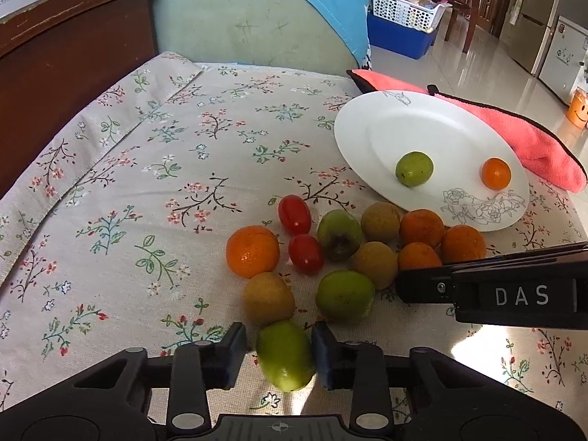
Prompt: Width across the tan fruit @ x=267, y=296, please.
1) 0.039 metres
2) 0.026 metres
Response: 2) 0.026 metres

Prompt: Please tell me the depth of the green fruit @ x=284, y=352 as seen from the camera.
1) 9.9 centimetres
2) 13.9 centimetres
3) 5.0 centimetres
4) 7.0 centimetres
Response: 2) 13.9 centimetres

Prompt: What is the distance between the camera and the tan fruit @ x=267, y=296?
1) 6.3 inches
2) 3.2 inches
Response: 1) 6.3 inches

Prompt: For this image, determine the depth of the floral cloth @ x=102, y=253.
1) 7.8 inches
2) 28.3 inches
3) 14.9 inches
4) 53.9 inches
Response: 1) 7.8 inches

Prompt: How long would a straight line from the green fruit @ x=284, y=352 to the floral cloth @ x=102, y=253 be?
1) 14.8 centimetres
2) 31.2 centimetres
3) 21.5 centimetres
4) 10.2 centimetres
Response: 1) 14.8 centimetres

